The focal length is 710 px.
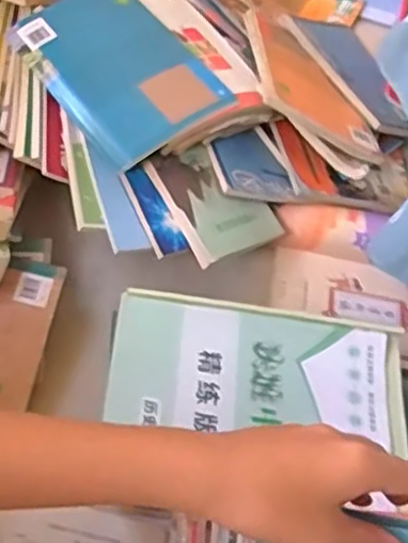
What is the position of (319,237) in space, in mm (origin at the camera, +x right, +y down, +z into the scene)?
(146, -45, 965)

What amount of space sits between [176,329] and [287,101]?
0.338 metres

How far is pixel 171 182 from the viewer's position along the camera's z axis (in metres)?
0.860

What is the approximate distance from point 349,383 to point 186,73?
0.411m

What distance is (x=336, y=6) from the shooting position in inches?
48.99

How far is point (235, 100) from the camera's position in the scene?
0.879m

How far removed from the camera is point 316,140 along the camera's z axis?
0.935 m

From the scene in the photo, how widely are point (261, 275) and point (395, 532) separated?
583 mm

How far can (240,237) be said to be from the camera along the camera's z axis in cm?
88.1

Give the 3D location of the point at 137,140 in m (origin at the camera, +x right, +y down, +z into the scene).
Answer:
(-0.080, -0.153, 0.827)

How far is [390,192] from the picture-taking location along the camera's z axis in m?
1.038

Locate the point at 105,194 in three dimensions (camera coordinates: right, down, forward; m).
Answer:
(-0.118, -0.091, 0.835)

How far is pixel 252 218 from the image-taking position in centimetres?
90.1

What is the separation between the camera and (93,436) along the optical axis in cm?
31.5

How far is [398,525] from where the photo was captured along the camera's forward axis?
0.386 meters
